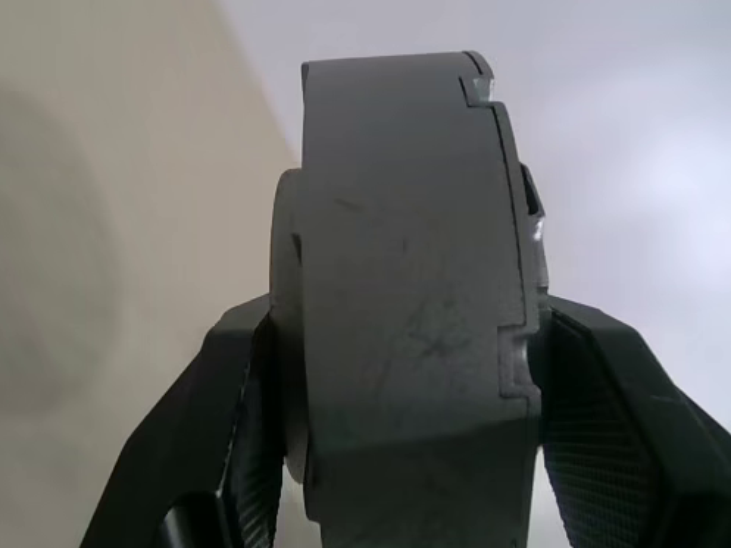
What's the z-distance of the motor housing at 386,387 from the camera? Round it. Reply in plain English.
I'd estimate 7 cm.
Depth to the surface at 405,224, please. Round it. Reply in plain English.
That's 8 cm.
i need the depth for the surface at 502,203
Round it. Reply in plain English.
Around 8 cm.
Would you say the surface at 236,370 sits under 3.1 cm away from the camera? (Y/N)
N
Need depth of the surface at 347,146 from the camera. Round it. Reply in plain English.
Estimated at 9 cm.
